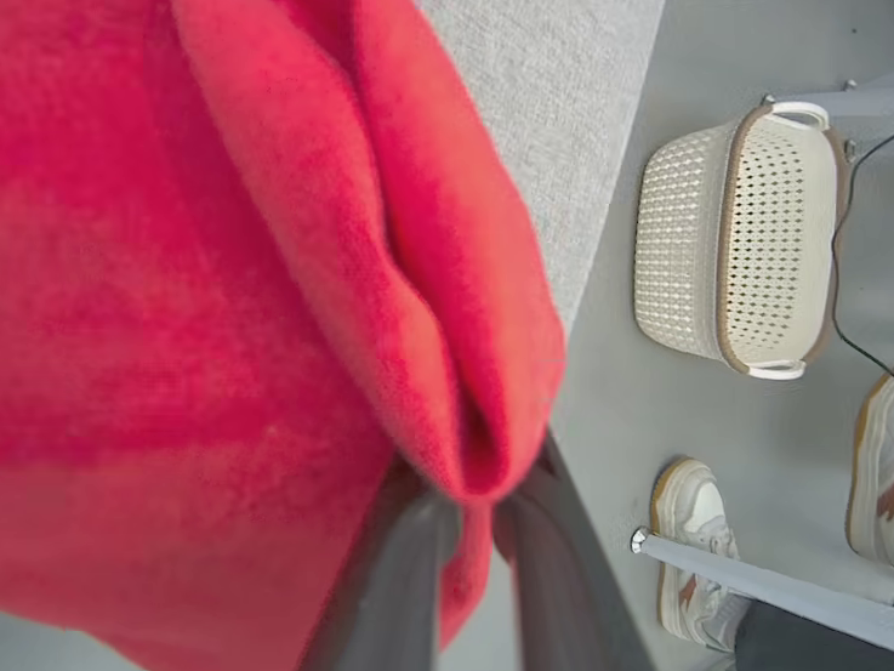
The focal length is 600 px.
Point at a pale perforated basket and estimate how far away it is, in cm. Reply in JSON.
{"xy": [699, 225], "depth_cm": 76.5}
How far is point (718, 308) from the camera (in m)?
0.772
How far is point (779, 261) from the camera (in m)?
0.812
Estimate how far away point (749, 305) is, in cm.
79.9
